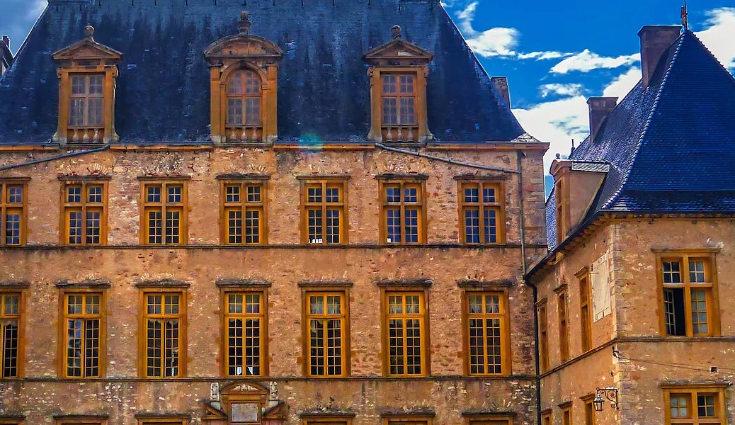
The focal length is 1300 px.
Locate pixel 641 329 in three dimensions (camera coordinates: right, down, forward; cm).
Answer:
(574, 246, 2794)

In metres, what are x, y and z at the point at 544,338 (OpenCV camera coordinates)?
(4.52, 3.24, 33.79)

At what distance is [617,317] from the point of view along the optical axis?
27880 millimetres

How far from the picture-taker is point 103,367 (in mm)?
32885

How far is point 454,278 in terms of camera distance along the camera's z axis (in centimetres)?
3439

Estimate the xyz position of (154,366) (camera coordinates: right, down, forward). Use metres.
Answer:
(-5.49, 3.98, 33.19)

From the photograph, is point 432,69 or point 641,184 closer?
point 641,184

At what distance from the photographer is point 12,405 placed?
3256 centimetres

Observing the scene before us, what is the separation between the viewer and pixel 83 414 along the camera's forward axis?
3248 centimetres

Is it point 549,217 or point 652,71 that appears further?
point 549,217

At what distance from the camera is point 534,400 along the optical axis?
33959mm

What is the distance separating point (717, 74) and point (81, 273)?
54.6 feet

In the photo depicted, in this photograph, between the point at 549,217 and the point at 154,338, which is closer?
the point at 154,338

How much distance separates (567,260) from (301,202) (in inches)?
281

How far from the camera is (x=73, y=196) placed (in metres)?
33.9

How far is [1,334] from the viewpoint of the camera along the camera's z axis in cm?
3311

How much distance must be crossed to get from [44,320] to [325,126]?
9167mm

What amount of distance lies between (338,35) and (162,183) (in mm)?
7411

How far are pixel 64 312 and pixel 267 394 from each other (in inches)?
224

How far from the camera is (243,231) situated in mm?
34183

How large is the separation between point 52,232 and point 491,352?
39.1ft
